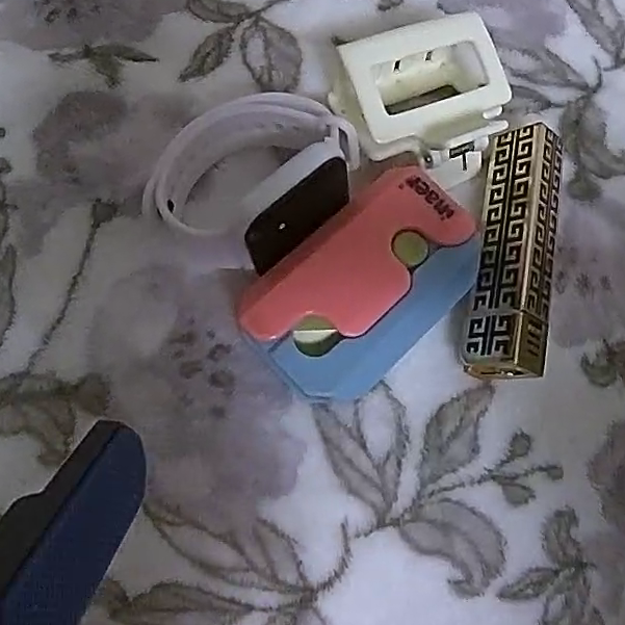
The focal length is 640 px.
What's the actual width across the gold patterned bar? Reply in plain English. Looks like 22 millimetres.
